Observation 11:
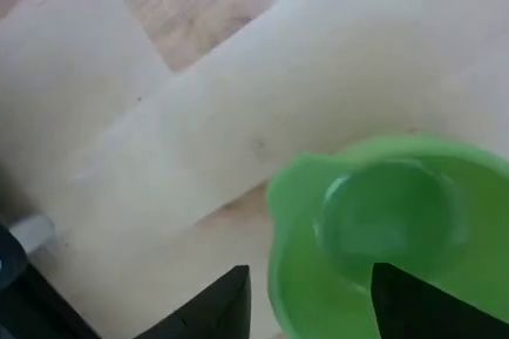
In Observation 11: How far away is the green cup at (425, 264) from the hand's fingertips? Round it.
Roughly 4 cm.
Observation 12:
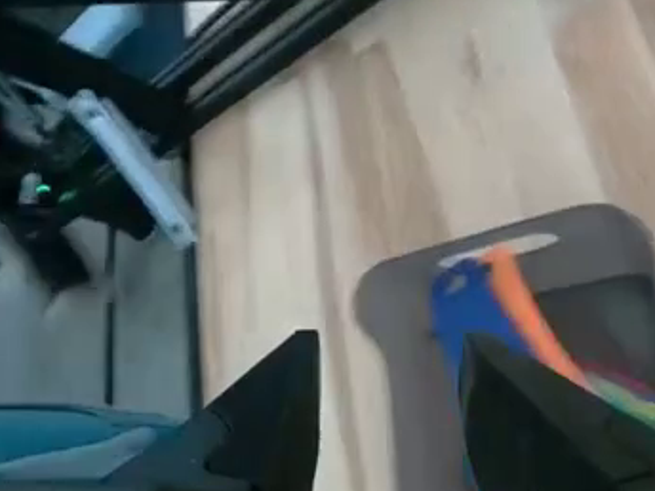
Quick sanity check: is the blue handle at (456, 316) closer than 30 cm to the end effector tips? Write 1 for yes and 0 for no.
1
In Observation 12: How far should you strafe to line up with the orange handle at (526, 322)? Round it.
Right: 7 cm.
